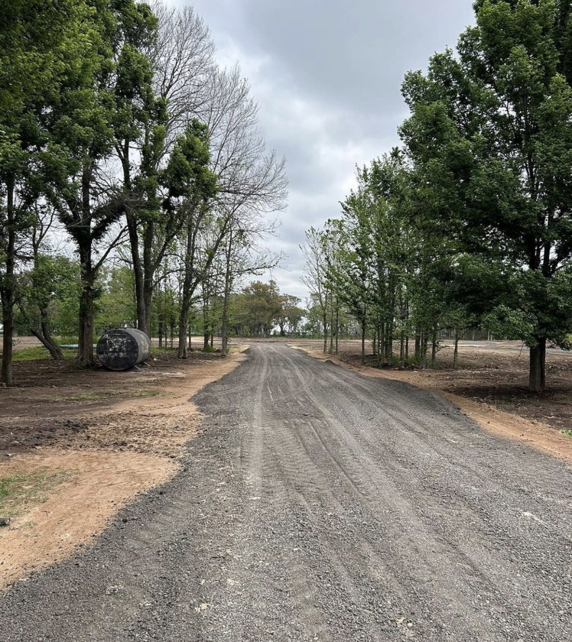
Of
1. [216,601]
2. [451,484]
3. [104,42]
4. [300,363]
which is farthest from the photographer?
[300,363]

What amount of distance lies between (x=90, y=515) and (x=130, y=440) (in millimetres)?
2439

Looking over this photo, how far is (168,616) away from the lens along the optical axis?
2.13 metres

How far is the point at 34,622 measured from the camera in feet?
6.89

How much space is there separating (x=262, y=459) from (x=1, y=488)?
2.76 meters

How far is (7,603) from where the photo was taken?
2277 millimetres

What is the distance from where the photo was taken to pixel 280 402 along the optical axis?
8.57 metres

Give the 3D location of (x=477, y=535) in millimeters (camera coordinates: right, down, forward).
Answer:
(1485, 1664, 2967)

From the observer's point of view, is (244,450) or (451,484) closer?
(451,484)

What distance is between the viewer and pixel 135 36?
1638 centimetres

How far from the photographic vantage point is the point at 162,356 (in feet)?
75.6

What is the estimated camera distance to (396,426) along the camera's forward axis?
21.2 feet

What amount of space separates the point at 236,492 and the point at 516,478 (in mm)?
3003

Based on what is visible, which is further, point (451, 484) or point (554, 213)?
point (554, 213)

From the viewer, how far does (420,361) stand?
17.9 metres

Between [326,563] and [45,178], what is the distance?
11.8 m

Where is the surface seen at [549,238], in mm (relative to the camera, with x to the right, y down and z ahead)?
(5643, -1760, 8203)

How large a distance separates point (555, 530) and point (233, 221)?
72.4ft

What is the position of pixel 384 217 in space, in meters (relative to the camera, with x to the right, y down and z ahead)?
(4.30, -4.51, 16.75)

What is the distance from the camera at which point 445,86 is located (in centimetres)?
977

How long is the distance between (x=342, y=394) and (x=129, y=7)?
55.1 feet

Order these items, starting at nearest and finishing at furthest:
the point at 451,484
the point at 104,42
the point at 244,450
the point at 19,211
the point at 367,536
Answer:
the point at 367,536 → the point at 451,484 → the point at 244,450 → the point at 19,211 → the point at 104,42

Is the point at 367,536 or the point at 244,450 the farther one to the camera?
the point at 244,450
